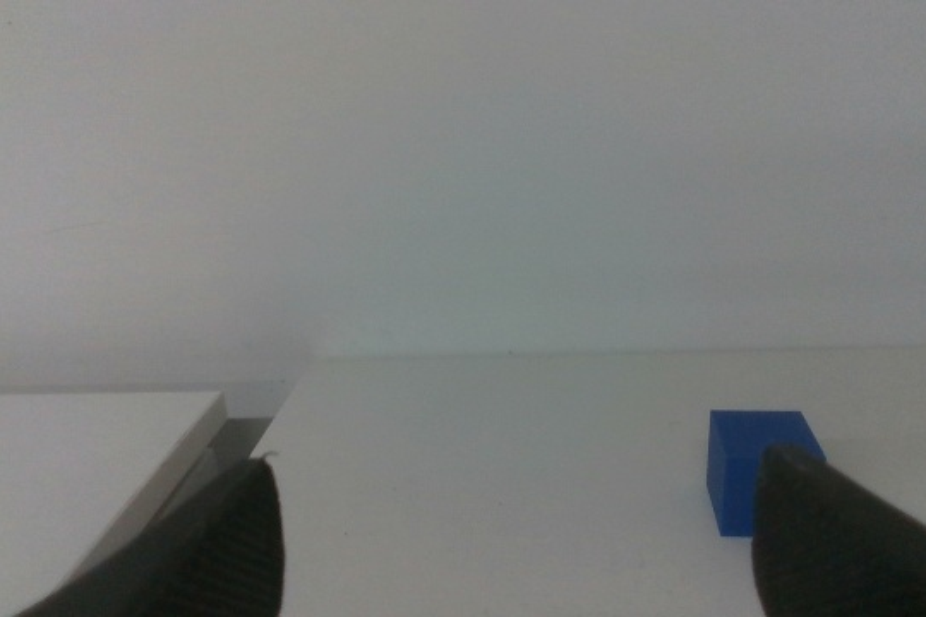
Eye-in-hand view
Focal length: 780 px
the blue cube left-right relation to gripper: Right
fingertip approach distance the blue cube: 277 mm
